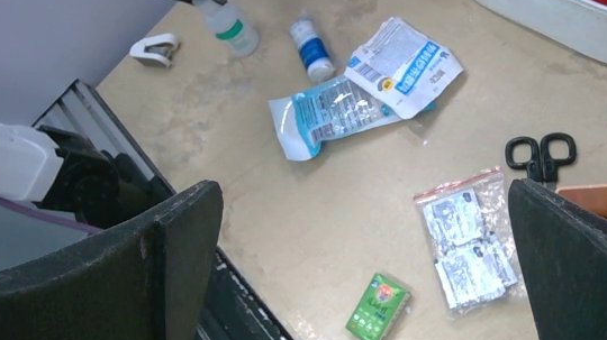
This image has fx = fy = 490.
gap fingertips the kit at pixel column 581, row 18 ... 36.4 centimeters
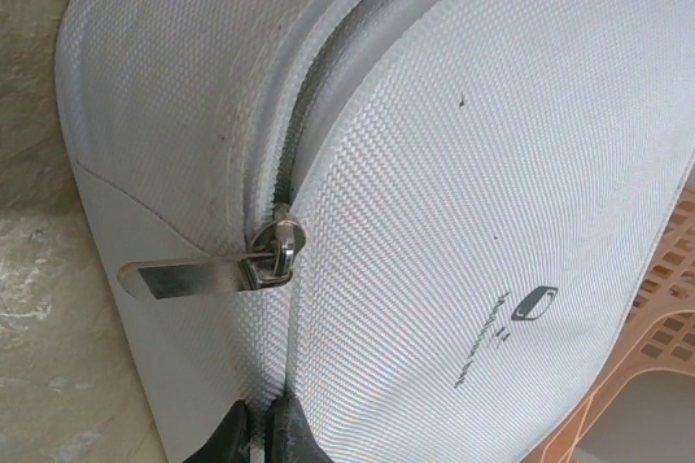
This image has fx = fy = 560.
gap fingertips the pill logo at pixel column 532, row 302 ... 10.6 centimeters
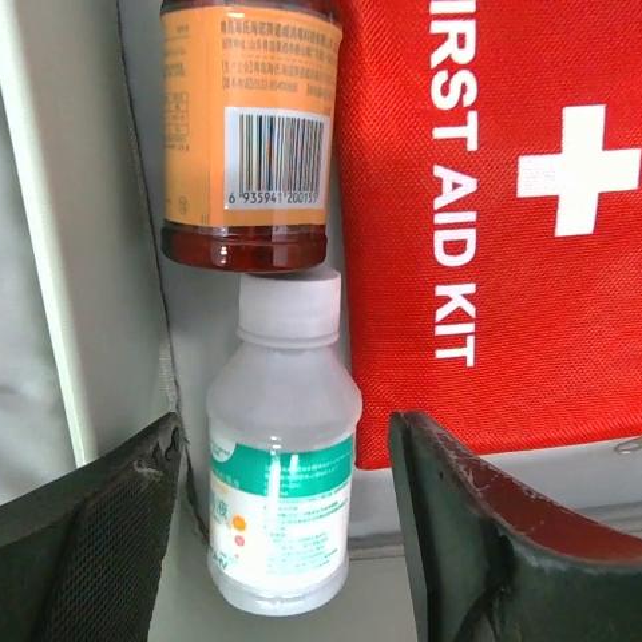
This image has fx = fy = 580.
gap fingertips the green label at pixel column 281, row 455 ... 1.4 centimeters
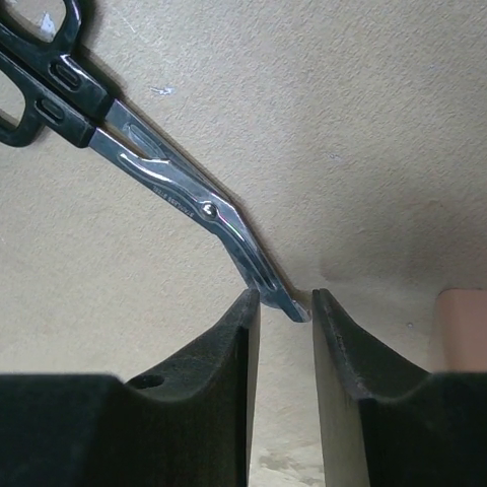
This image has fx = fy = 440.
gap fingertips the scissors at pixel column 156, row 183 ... 5.7 centimeters
